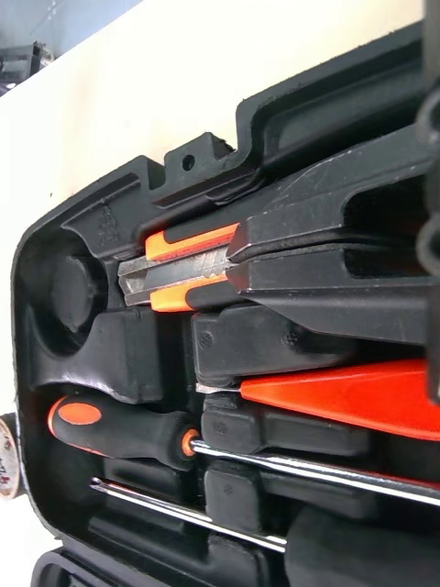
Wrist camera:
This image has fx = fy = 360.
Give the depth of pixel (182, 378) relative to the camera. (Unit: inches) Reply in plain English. The distance from the camera to pixel (182, 378) is 5.3in.
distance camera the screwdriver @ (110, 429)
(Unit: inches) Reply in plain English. By my estimate, the screwdriver @ (110, 429) is 5.3in from the camera.
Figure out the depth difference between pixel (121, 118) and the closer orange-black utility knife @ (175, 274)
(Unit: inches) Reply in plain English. The camera's distance to pixel (121, 118) is greater than its distance to the orange-black utility knife @ (175, 274) by 2.0in.
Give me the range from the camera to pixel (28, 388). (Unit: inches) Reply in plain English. The camera is separated from pixel (28, 388) by 6.9in.
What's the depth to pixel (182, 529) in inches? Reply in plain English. The range from the camera to pixel (182, 529) is 5.0in.
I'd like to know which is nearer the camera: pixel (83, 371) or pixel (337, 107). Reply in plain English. The nearer to the camera, of pixel (83, 371) and pixel (337, 107), is pixel (337, 107).
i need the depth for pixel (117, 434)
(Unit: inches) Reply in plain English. The distance between the lens and pixel (117, 434) is 5.2in.
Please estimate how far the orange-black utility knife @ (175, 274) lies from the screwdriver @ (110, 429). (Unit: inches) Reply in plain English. Taking depth into account, the orange-black utility knife @ (175, 274) and the screwdriver @ (110, 429) are 2.5in apart.
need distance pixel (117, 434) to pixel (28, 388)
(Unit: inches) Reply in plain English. Between pixel (117, 434) and pixel (28, 388), the distance is 2.8in.
